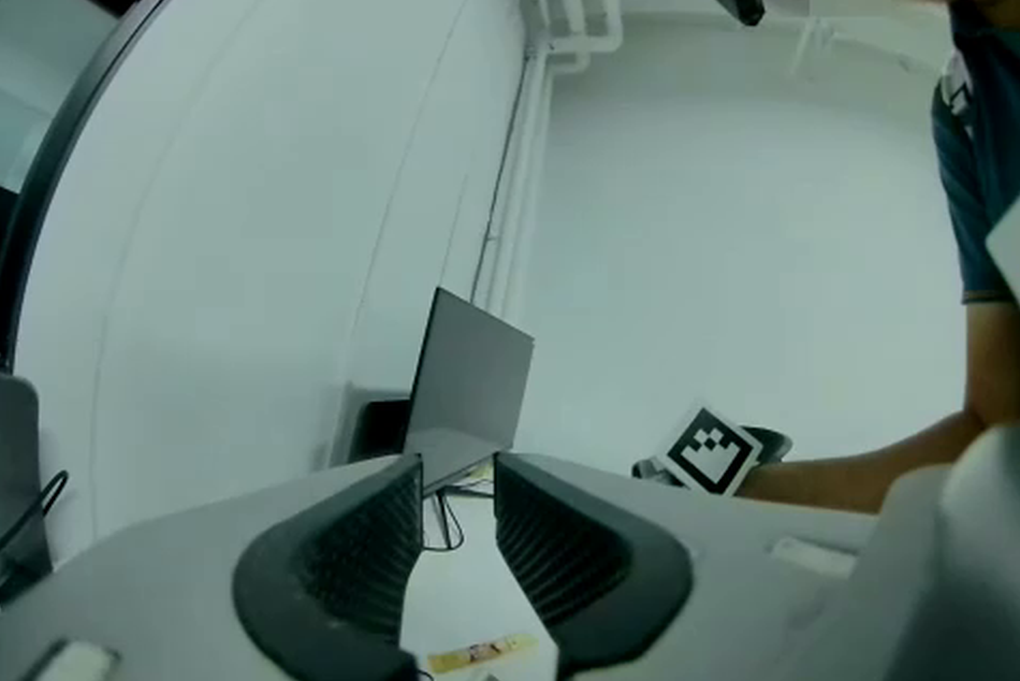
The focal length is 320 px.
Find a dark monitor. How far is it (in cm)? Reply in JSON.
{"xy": [473, 366], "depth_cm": 65.8}
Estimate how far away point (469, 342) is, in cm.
62.9
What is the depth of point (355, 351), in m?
0.67
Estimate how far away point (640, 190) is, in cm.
138.0
